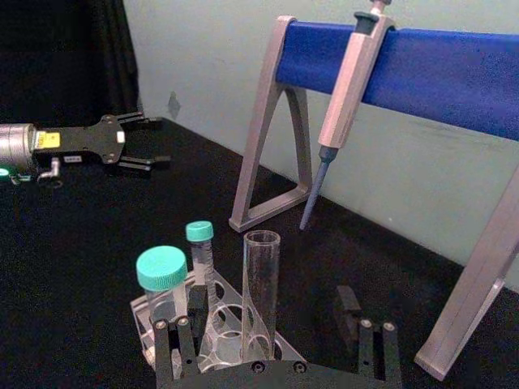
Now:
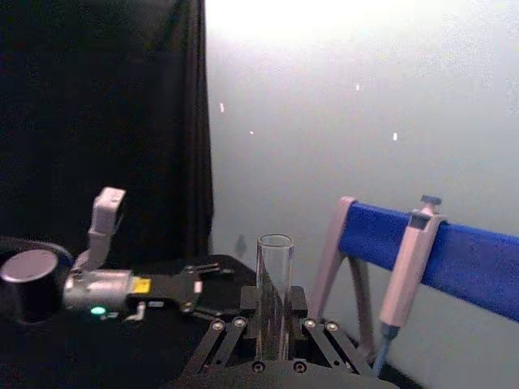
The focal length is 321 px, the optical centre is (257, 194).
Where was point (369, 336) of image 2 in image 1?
[307, 175]
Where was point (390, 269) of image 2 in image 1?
[330, 91]
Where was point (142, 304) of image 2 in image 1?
[55, 160]
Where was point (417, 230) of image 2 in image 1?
[362, 36]
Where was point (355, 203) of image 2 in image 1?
[293, 21]
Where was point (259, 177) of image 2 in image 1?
[184, 16]
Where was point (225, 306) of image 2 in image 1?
[157, 154]
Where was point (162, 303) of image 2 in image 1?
[80, 157]
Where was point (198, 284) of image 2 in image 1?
[120, 134]
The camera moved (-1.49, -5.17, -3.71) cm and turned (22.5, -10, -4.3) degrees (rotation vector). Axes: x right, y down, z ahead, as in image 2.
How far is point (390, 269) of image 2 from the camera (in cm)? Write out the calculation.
Match in image 1: (330, 91)
Lens distortion: small
Without the rotation = (330, 91) rotated by (-22.5, 10, 4.3) degrees = (391, 227)
Disparity in y = 227 - 269 = -42 px
Pixels from centre = 227 - 194 = 33 px
Depth = (focal length * move down - pixels from centre * move ahead) / disparity = (321 * (-5.17) - 33 * (-3.71)) / (-42) = (-1659.57 - (-122.43)) / (-42) = -1537.14 / (-42) = 36.6 cm
